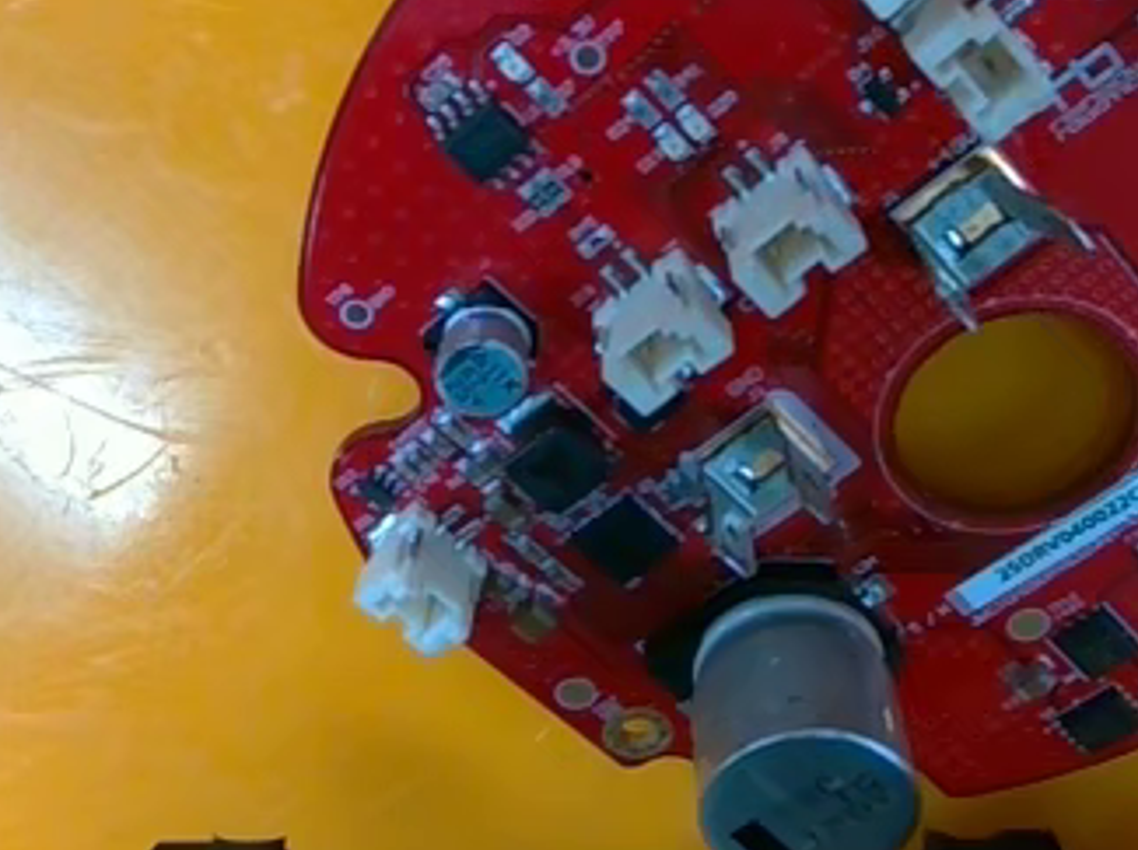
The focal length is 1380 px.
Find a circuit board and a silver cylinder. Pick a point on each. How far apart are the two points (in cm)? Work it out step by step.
Circuit board: at (684, 169), depth ≈ 9.2 cm
Silver cylinder: at (796, 729), depth ≈ 9.6 cm
Offset across the image ≈ 4.0 cm
Depth offset = 9.6 - 9.2 = 0.4 cm
Total distance = √(offset across the image² + depth offset²) = √(4.0² + 0.4²) = 4.0 cm
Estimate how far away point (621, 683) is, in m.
0.115
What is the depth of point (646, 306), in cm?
9.2
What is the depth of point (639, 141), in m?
0.091
